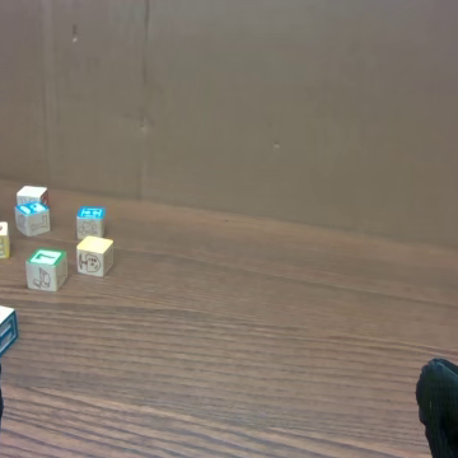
### The white cube located at (93, 252) — how wide is it in reality?
3.7 centimeters.

